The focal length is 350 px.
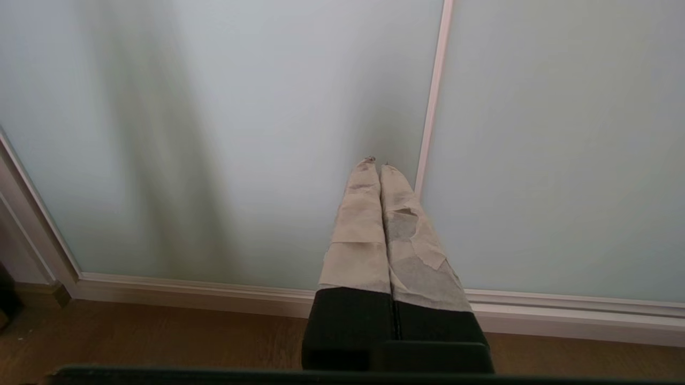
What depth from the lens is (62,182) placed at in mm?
692

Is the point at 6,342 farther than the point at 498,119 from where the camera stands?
Yes

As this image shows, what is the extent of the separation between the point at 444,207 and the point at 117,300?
0.852 metres

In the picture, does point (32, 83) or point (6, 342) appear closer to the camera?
point (32, 83)

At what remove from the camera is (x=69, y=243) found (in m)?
0.805

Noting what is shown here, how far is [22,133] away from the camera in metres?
0.634

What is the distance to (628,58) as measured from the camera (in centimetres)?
47.9

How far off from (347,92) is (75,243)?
74.7 centimetres

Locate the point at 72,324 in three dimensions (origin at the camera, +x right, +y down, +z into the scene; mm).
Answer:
(-667, 317, 826)

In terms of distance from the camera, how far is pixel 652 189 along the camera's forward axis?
1.925 ft

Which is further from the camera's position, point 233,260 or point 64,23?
point 233,260

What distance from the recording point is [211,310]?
2.800ft

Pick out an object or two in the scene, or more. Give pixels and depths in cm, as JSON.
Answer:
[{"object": "brown wooden floor", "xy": [160, 337], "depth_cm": 79.3}]

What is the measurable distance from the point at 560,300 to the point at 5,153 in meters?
1.188

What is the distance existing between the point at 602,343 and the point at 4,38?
131.2 centimetres

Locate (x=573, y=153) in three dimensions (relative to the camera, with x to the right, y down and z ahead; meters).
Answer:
(0.374, -0.067, 0.566)

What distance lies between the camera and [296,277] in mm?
810

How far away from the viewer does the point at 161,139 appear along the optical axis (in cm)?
61.3
